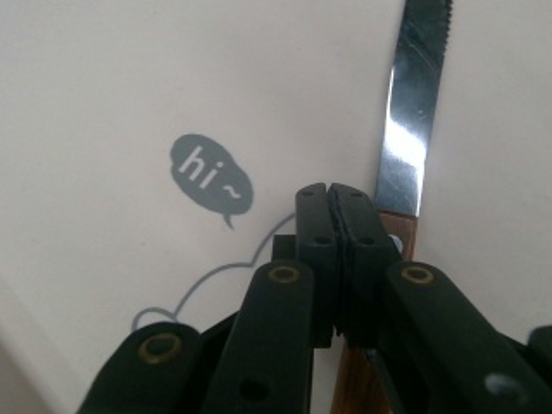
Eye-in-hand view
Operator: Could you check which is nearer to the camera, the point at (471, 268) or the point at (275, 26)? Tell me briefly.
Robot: The point at (471, 268) sits closer.
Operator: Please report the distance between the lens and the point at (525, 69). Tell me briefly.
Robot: The point at (525, 69) sits about 11.2 cm away.
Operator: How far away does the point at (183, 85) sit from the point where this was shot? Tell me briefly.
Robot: Around 12.4 cm.
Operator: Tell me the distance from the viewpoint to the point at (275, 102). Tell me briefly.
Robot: It's about 12.0 cm away.
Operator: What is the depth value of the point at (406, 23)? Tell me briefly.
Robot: It's about 11.9 cm away.
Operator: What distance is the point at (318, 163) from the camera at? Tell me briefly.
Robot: 11.5 cm, roughly.
